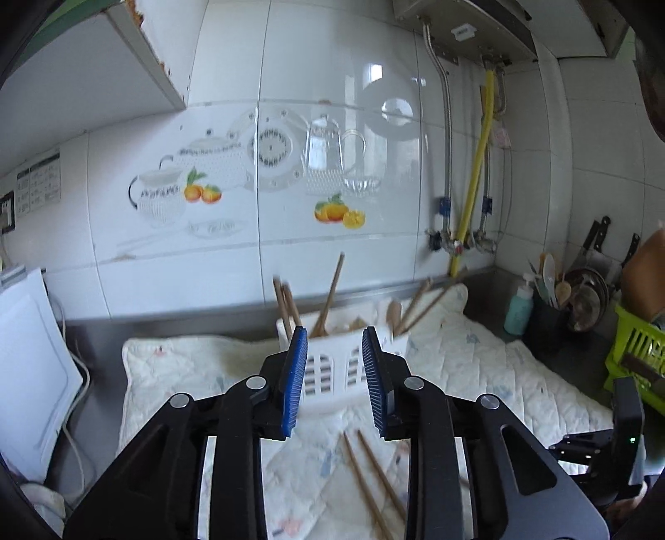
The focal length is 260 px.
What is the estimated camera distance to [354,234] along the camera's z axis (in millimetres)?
487

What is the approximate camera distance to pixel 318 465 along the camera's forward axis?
252 mm

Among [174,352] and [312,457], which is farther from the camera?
[174,352]

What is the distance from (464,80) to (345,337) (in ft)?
2.212

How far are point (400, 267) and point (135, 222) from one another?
53.5 centimetres

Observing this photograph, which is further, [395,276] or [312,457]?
[395,276]

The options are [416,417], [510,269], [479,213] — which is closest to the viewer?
[416,417]

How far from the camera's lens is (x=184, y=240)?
1.237ft

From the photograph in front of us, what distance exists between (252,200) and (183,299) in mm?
219

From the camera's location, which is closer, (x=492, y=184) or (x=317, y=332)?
(x=317, y=332)

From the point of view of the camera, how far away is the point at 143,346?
0.356 metres

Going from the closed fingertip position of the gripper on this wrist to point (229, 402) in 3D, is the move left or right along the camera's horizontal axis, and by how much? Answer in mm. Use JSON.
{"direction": "left", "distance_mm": 33}

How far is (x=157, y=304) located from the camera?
1.270 ft

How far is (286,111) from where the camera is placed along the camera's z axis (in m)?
0.372

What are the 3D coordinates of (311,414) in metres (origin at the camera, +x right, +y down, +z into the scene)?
(-0.036, 0.217, 0.336)

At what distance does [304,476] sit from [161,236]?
41.9 centimetres

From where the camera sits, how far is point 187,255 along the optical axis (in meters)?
0.386

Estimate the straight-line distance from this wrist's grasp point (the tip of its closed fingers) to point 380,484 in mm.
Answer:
250

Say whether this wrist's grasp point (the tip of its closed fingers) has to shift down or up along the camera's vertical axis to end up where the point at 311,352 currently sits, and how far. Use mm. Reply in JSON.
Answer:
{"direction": "down", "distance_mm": 68}

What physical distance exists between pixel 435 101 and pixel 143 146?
59.5cm

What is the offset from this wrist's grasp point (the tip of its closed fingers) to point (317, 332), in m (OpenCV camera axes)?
(-0.025, 0.056, 0.225)

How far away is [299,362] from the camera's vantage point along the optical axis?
0.100 m

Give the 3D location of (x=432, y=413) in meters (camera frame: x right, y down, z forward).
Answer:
(0.028, 0.042, 0.062)

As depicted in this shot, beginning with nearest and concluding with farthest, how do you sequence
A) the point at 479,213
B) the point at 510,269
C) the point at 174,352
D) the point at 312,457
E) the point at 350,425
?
the point at 312,457
the point at 350,425
the point at 174,352
the point at 479,213
the point at 510,269

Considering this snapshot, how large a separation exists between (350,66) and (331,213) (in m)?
0.301

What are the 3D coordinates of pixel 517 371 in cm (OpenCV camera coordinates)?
(36.2, 20.5, 38.1)

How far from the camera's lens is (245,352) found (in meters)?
0.428
